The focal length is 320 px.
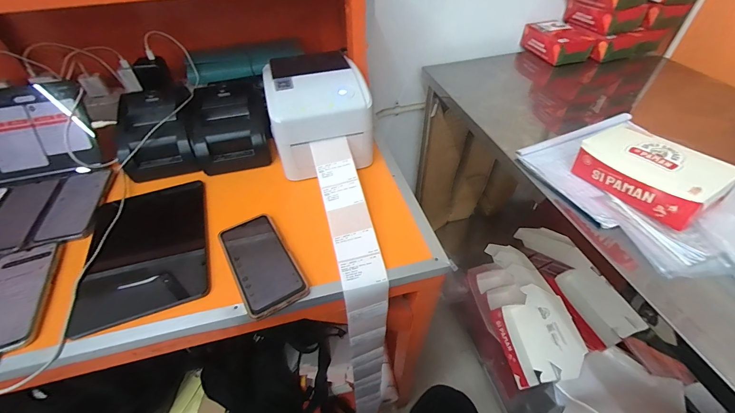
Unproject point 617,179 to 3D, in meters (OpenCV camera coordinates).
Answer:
(0.400, -0.044, 0.513)

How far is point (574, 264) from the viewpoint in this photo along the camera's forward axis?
1.146 metres

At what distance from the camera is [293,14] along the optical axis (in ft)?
2.967

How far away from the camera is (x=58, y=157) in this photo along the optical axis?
0.621 meters

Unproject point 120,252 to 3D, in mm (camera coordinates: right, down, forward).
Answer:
(-594, 111, 771)

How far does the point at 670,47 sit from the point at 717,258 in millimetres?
915

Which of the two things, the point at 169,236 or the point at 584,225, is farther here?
the point at 169,236

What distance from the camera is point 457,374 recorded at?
108.8 centimetres

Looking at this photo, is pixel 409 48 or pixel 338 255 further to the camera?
pixel 409 48

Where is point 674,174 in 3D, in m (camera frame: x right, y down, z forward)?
(0.446, -0.046, 0.467)

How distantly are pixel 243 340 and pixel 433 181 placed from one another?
811 millimetres

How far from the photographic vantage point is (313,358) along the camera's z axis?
916 mm

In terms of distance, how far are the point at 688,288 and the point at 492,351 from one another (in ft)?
2.447

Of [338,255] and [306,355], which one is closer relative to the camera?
[338,255]

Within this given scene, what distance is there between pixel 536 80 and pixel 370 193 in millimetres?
778

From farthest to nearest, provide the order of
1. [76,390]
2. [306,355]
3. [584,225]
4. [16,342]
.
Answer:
[306,355], [76,390], [584,225], [16,342]

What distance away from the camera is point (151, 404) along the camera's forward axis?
75.4 centimetres

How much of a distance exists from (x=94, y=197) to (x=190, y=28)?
0.686m

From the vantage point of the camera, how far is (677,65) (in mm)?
998

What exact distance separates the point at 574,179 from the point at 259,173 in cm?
58.1

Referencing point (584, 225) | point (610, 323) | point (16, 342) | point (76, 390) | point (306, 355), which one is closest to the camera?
point (16, 342)

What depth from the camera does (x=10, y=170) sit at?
0.625m

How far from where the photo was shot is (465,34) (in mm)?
983
